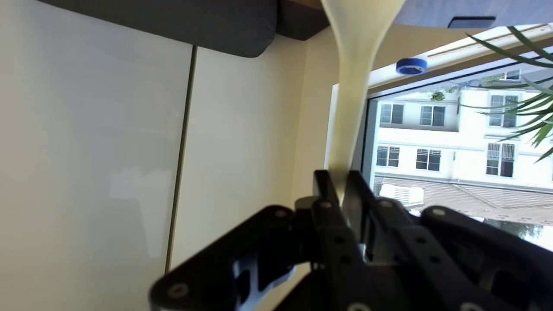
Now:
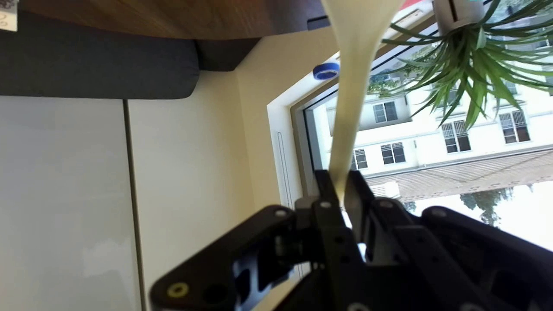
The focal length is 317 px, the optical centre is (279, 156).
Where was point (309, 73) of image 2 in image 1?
[392, 64]
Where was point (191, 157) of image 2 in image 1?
[243, 118]
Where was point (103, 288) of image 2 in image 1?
[137, 220]
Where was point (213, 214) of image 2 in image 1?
[251, 178]
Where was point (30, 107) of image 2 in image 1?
[108, 32]
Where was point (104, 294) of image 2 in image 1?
[137, 226]
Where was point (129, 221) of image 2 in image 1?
[174, 165]
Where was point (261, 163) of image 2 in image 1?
[311, 142]
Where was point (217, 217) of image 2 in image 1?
[255, 183]
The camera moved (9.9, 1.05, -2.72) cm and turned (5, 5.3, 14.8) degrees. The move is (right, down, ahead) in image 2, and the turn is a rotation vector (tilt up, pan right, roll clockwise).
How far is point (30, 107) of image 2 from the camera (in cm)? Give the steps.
Match in image 1: (108, 32)
Lens distortion: small
Without the rotation = (108, 32) rotated by (-5, -5.3, -14.8) degrees = (49, 109)
Parallax in x = 49 - 30 = 19 px
Pixels from centre = 49 - 279 = -230 px
Depth = (focal length · move right - pixels from centre · move ahead) / parallax = (317 · 9.9 - (-230) · (-2.72)) / 19 = (3138.3 - 625.6) / 19 = 2512.7 / 19 = 132.2 cm
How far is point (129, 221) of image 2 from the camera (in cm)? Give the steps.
Match in image 1: (174, 165)
Lens distortion: small
Without the rotation = (174, 165) rotated by (-5, -5.3, -14.8) degrees = (149, 225)
Parallax in x = 149 - 129 = 20 px
Pixels from centre = 149 - 279 = -130 px
Depth = (focal length · move right - pixels from centre · move ahead) / parallax = (317 · 9.9 - (-130) · (-2.72)) / 20 = (3138.3 - 353.6) / 20 = 2784.7 / 20 = 139.2 cm
